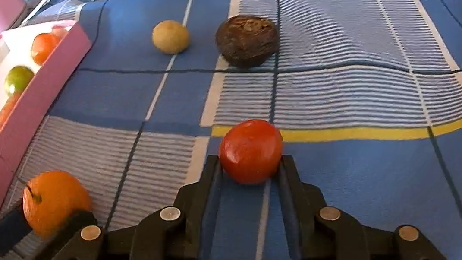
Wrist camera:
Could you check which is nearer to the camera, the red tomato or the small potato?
The red tomato
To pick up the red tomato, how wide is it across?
2.8 cm
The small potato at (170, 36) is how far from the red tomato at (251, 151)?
11.4 cm
